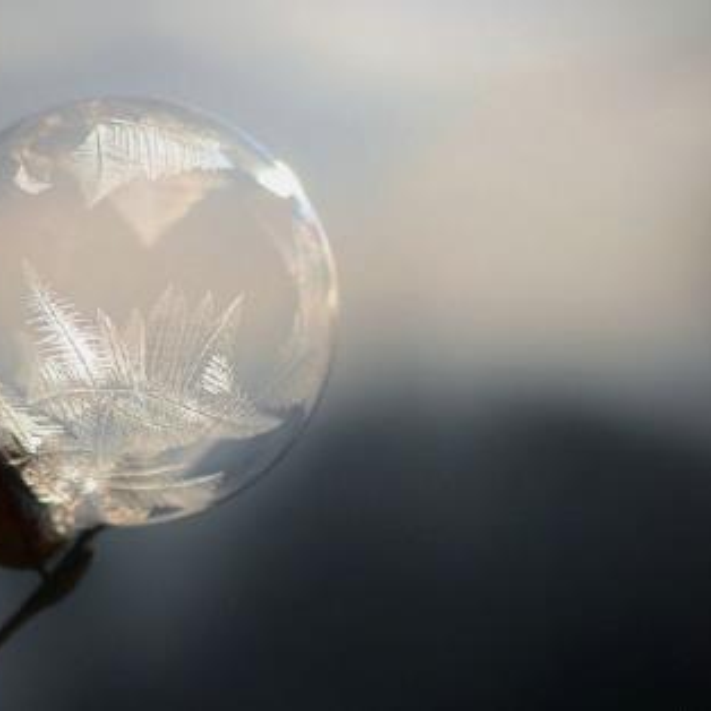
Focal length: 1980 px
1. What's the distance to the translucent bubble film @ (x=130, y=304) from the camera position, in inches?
It's roughly 7.2in from the lens.
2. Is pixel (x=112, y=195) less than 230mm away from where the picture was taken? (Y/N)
Y
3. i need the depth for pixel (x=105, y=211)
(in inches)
Around 7.1in.
